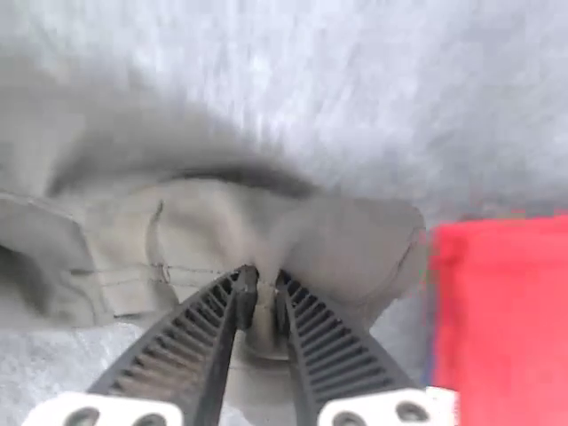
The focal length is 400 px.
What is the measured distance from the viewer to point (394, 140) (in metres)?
0.206

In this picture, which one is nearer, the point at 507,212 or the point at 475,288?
the point at 475,288

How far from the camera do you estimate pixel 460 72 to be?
0.666ft

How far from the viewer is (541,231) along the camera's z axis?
0.175 metres

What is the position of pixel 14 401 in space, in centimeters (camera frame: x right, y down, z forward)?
(-14.5, 9.8, 20.7)

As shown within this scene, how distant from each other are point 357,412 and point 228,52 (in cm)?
17.3

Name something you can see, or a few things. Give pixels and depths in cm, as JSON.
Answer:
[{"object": "red shirt", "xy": [501, 320], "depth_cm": 18.1}]

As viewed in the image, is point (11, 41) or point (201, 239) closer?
point (201, 239)

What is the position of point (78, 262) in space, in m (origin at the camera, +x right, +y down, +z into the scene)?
(-0.084, 0.019, 0.158)

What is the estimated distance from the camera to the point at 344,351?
0.081m

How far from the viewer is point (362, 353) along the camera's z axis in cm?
8.2

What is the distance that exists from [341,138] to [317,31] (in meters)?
0.052

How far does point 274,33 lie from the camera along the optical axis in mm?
192

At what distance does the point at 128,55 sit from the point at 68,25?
0.095 ft

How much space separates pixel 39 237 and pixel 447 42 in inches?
8.02

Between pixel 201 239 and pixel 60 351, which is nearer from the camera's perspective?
pixel 201 239

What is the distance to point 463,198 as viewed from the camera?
0.214 metres

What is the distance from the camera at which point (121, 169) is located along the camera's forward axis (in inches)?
6.13
